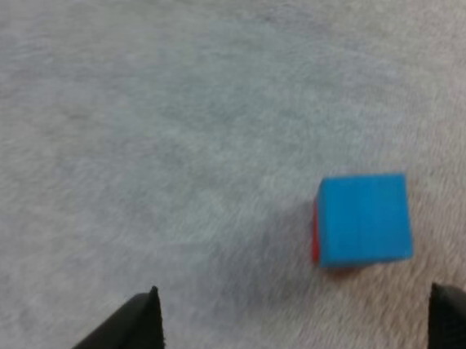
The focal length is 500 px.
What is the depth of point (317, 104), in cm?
33.1
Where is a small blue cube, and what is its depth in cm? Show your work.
Pixel: (363, 218)
Endpoints: (360, 175), (366, 264)
Span in pixels = √((366 − 360)² + (264 − 175)²) = 89 px
Actual span ≈ 4.2 cm
Depth = focal length × actual span / span in pixels = 500 × 4.2 / 89 = 23.6 cm
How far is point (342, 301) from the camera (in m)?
0.30
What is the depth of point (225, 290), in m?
0.30
